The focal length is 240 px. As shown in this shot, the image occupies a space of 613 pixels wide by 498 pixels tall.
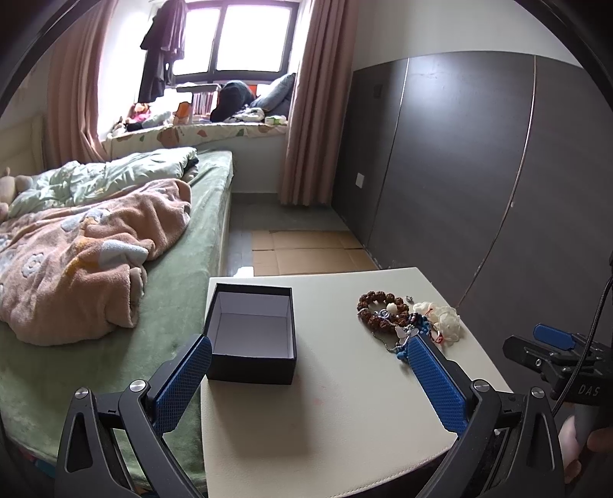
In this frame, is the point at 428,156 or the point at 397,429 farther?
the point at 428,156

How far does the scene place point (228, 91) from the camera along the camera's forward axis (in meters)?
1.454

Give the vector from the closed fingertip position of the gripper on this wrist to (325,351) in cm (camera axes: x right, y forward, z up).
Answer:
(2.2, 17.1, -8.0)

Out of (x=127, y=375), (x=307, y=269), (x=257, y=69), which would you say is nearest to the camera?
(x=127, y=375)

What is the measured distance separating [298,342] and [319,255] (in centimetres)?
101.6

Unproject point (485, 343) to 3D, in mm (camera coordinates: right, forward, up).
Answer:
(591, 591, -257)

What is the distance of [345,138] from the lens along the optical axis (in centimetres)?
157.1

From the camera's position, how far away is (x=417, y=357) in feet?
0.312

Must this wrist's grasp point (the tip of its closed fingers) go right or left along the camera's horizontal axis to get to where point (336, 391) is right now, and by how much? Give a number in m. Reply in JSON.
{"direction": "right", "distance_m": 0.034}

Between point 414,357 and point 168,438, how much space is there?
251mm

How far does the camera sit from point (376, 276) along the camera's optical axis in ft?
1.496

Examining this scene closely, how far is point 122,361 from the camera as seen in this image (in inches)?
8.71

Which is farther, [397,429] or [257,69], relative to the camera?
[257,69]

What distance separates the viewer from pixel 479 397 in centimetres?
5.4

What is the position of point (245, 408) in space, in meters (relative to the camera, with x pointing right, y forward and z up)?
(-0.069, 0.219, -0.156)

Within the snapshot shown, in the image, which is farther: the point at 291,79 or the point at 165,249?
the point at 291,79

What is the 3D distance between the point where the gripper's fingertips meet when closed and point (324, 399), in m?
0.166

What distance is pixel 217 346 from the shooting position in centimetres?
27.8

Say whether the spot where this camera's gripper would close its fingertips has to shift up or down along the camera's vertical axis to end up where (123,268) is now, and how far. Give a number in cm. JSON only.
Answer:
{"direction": "up", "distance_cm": 3.1}

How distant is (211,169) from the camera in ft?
3.270

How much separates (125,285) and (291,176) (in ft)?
4.910

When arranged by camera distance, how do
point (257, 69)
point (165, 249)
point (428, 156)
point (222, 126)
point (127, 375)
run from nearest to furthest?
point (127, 375)
point (165, 249)
point (428, 156)
point (222, 126)
point (257, 69)

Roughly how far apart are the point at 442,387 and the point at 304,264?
1158mm

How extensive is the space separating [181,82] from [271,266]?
226.5 centimetres

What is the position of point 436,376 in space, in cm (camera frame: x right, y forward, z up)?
(5.0, 7.5, -4.3)

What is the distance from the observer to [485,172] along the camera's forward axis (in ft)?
1.864

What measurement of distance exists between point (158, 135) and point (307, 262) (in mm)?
1429
